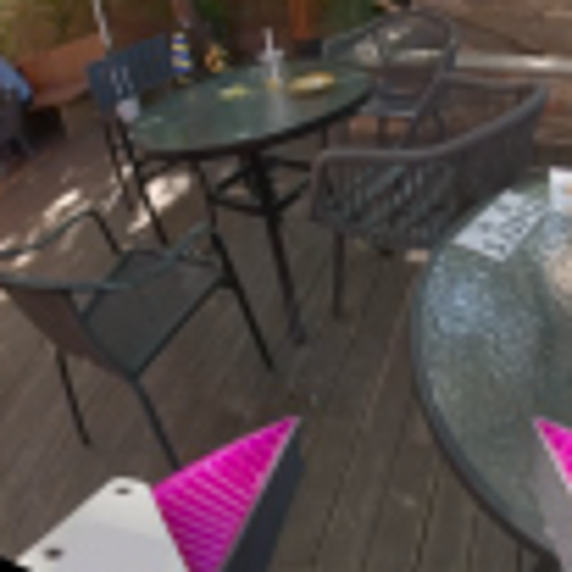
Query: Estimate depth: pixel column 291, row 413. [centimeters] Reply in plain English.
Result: The distance between the lens and pixel column 291, row 413 is 141.3 centimeters.
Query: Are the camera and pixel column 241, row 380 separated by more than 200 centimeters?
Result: no
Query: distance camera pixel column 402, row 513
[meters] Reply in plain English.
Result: Seen from the camera, pixel column 402, row 513 lies at a depth of 1.091 meters.
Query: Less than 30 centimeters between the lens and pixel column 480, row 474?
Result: no
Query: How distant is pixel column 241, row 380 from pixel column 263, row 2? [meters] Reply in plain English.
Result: Pixel column 263, row 2 and pixel column 241, row 380 are 3.648 meters apart.
